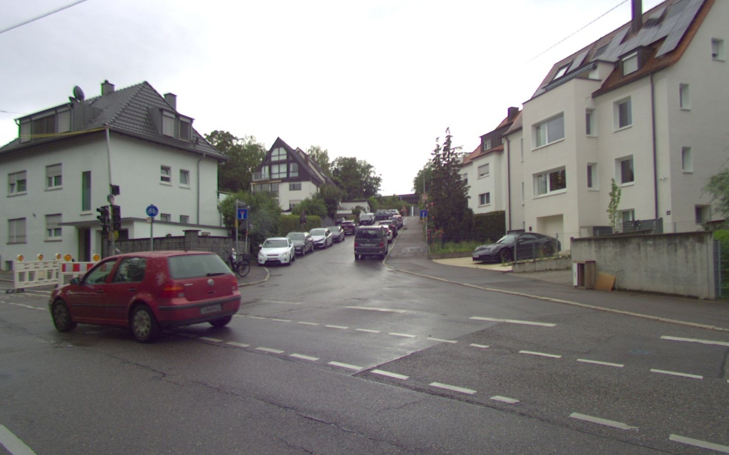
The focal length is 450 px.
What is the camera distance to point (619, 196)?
22162 mm

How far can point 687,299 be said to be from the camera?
10.6m

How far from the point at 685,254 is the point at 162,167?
2591cm

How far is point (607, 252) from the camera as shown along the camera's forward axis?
13172mm

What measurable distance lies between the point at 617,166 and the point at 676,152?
303cm

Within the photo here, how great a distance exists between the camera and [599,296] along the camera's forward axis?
1154 cm

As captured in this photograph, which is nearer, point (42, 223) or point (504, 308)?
point (504, 308)

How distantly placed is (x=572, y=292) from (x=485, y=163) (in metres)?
35.0

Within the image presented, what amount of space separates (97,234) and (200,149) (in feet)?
29.8

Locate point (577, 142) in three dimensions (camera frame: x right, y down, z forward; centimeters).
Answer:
(1174, -457, 2556)

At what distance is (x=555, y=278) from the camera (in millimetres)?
16154

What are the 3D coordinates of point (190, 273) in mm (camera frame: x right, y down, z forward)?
(-2556, 656, 6462)

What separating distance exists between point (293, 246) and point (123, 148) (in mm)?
10959

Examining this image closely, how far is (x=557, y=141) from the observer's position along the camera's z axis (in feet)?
89.0

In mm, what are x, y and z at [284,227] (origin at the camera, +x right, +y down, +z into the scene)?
(-6115, 56, 33986)

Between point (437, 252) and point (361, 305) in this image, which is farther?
point (437, 252)

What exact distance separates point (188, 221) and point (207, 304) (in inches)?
956

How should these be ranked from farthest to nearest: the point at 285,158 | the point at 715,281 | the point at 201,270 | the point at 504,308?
1. the point at 285,158
2. the point at 715,281
3. the point at 504,308
4. the point at 201,270

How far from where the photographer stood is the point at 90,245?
74.9 ft

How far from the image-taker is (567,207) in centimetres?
2608

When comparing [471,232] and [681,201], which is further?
[471,232]

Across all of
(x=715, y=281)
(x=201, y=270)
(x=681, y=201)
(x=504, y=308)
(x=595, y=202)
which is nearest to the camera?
(x=201, y=270)

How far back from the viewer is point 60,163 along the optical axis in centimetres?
2584
